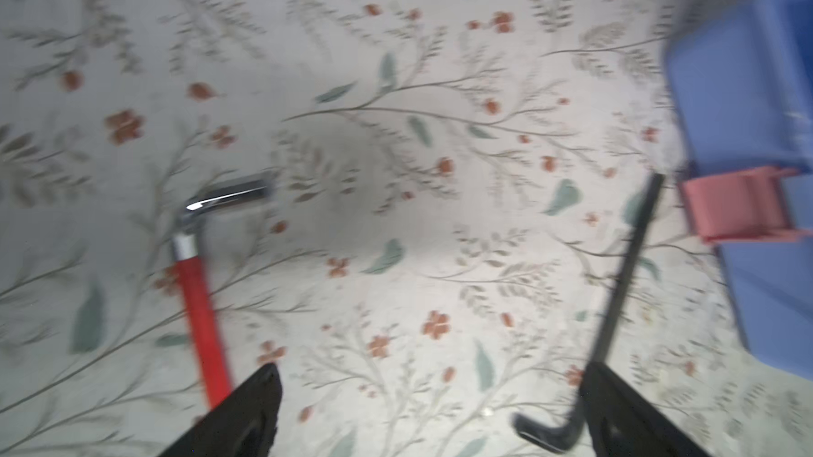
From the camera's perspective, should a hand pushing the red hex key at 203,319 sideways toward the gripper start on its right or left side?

left

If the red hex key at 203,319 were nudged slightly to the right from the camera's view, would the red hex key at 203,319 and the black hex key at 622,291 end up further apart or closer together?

closer together

